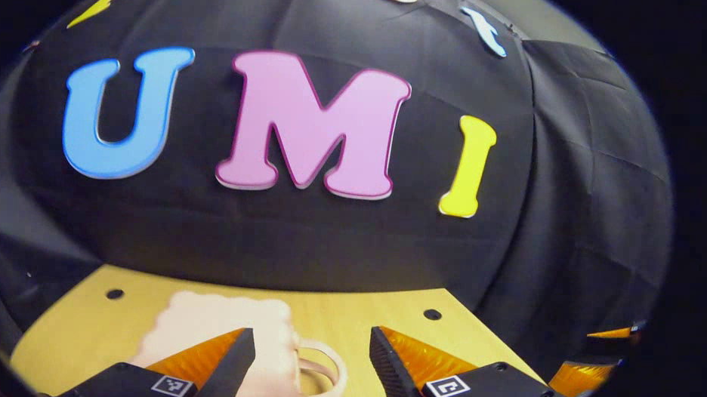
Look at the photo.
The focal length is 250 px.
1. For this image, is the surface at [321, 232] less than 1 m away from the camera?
yes
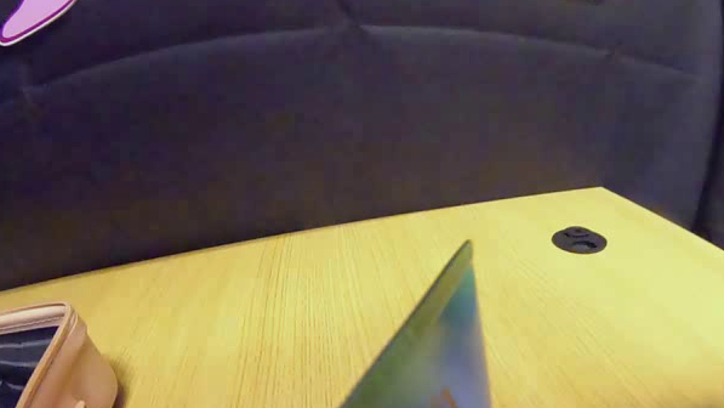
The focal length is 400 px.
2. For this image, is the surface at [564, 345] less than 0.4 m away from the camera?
yes
